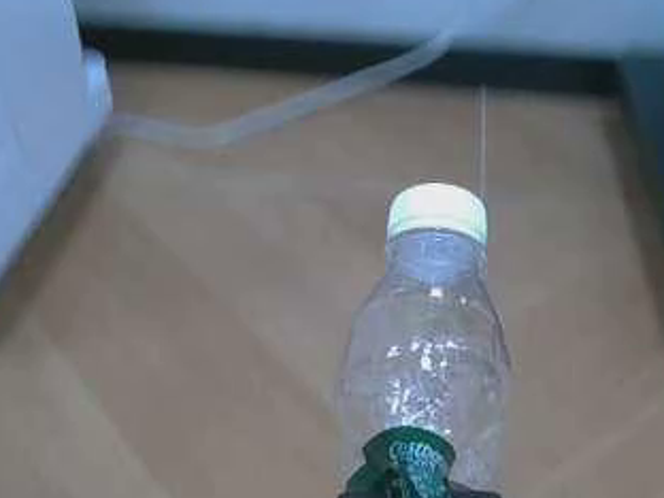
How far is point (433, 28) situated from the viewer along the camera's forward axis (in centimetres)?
96.0

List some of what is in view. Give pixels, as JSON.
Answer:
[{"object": "bottle", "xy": [430, 364]}]

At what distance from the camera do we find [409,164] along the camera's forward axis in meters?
0.87

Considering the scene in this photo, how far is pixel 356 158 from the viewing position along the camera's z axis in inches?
34.31

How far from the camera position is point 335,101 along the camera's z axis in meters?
0.97

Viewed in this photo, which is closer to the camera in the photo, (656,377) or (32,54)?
(656,377)

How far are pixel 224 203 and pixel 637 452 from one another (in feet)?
1.45

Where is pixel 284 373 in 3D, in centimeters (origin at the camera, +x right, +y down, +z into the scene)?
(-3.6, 9.4, 62.4)

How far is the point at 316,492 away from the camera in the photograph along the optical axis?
535mm

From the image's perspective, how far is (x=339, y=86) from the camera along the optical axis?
98.8cm

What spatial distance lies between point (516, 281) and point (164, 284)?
30.0cm

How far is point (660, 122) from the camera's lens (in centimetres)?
75.9

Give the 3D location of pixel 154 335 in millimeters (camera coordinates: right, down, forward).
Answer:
(-139, 69, 659)

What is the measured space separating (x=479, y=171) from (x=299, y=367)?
33.1 cm

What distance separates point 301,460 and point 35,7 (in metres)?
0.41

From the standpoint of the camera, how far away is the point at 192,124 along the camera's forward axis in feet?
3.05

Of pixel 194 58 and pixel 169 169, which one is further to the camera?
pixel 194 58

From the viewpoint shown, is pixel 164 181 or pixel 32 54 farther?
pixel 164 181
